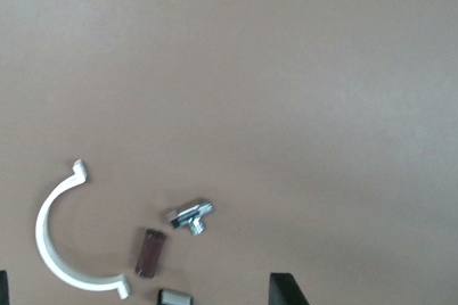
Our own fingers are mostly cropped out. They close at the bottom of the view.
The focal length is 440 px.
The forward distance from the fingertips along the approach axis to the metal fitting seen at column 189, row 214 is 42.4cm.
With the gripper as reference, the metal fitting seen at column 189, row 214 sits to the right.
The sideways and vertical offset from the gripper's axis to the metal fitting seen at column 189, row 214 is 4.1cm right and 8.7cm down.
